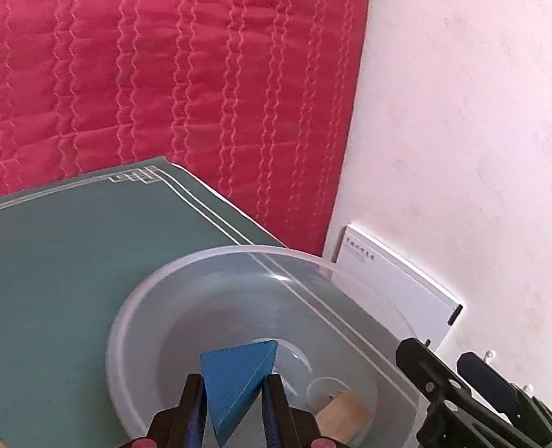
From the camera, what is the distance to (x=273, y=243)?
378mm

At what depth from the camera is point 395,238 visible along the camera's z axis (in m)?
0.857

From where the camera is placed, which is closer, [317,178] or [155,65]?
[155,65]

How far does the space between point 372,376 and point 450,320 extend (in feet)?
2.069

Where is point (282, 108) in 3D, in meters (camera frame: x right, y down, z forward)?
(0.019, -0.250, 0.680)

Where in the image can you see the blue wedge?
(238, 383)

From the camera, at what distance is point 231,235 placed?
0.375 metres

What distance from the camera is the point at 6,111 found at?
1.134 feet

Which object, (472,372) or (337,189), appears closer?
(472,372)

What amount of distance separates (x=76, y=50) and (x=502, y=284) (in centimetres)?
93.2

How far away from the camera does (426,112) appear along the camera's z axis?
0.706m

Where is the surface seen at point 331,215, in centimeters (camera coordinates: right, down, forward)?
(16.3, -2.7, 97.4)

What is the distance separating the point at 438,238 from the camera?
0.754 m

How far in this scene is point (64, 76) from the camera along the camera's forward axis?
38.7 centimetres

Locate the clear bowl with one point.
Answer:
(150, 307)

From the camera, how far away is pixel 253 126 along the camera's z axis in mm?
653

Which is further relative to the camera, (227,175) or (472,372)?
(227,175)

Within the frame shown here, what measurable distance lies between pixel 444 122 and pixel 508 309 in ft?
1.486

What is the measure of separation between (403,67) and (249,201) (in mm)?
513
